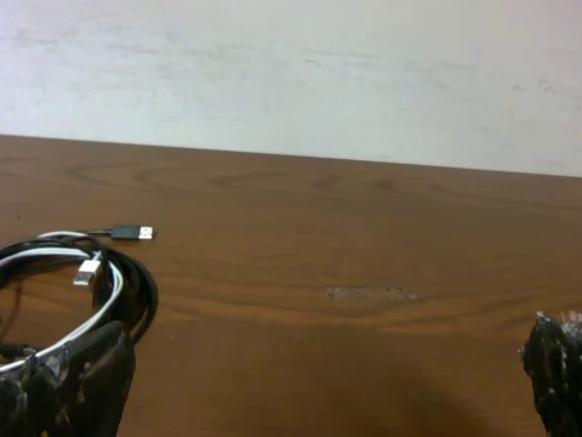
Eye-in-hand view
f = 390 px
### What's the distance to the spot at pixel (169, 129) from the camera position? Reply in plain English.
61.8 centimetres from the camera.

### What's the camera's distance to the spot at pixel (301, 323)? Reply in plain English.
32.7 centimetres or so.

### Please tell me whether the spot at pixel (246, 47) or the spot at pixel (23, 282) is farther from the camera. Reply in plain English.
The farther one is the spot at pixel (246, 47).

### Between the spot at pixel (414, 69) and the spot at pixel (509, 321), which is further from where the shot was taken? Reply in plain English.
That's the spot at pixel (414, 69).

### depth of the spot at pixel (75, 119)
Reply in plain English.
Its depth is about 62.3 centimetres.

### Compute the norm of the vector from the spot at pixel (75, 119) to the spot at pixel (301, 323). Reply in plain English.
My estimate is 50.7 centimetres.

